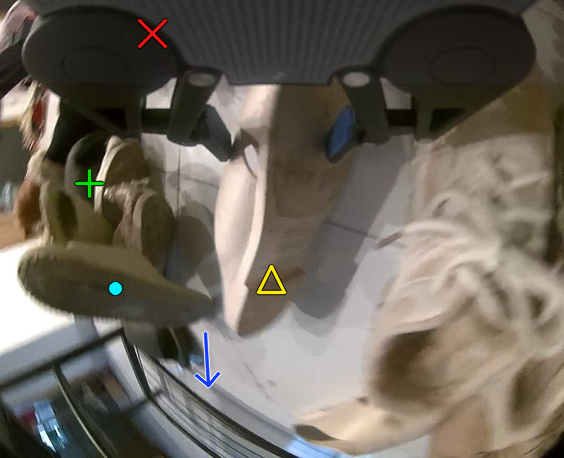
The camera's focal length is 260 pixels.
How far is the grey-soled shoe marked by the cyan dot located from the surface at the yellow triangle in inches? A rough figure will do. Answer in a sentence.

The straight-line distance between the grey-soled shoe marked by the cyan dot and the surface at the yellow triangle is 7 inches.

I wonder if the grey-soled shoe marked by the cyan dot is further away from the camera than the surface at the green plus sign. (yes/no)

no

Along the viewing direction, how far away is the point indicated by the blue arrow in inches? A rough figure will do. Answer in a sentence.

The distance between the camera and the point indicated by the blue arrow comes out to 17 inches.

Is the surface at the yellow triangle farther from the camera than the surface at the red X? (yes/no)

yes

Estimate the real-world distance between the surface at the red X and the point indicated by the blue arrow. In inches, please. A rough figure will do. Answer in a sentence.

The Euclidean distance from the surface at the red X to the point indicated by the blue arrow measures 21 inches.

